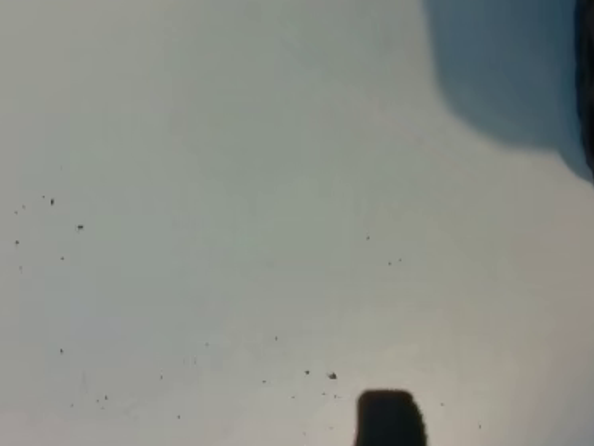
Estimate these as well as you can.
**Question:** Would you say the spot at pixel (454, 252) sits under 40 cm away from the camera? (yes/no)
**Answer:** yes

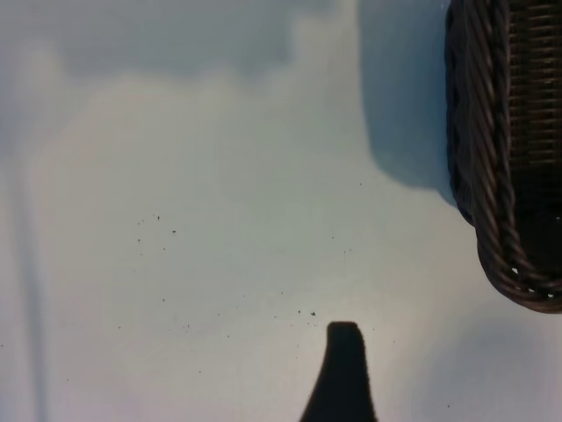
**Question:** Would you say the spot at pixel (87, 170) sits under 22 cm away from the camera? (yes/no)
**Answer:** no

